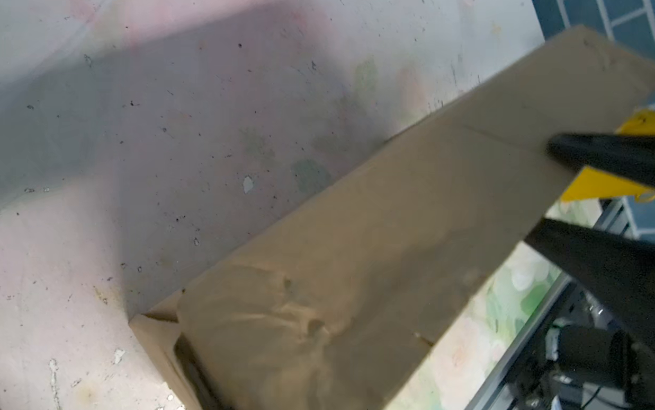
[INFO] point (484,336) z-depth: 449 mm
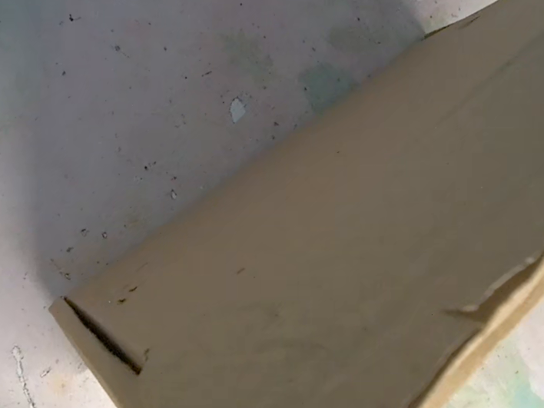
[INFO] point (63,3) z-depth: 266 mm
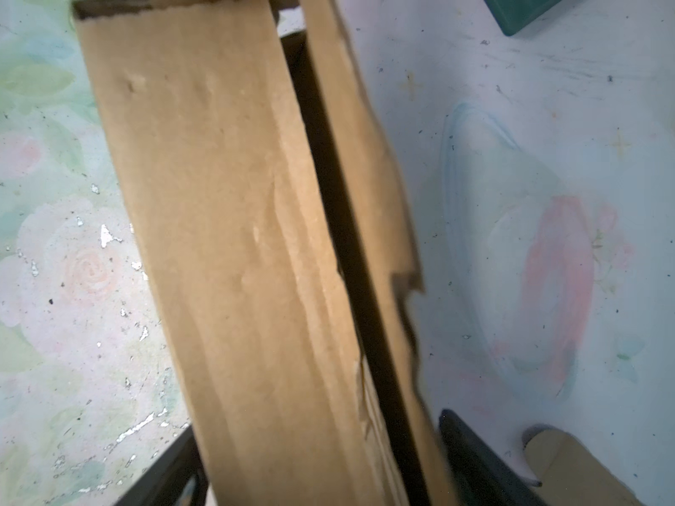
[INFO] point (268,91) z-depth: 73 mm
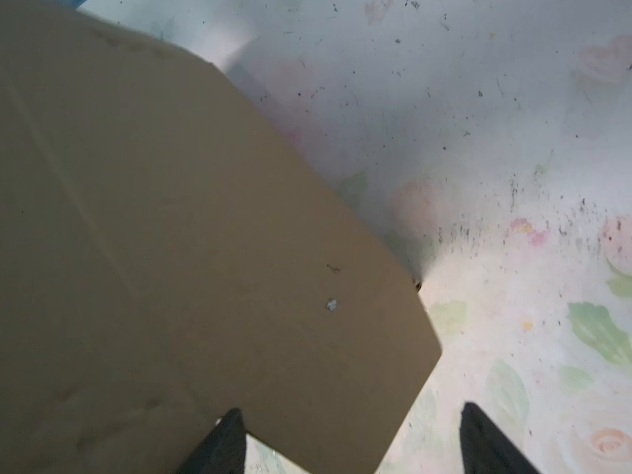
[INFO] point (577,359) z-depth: 216 mm
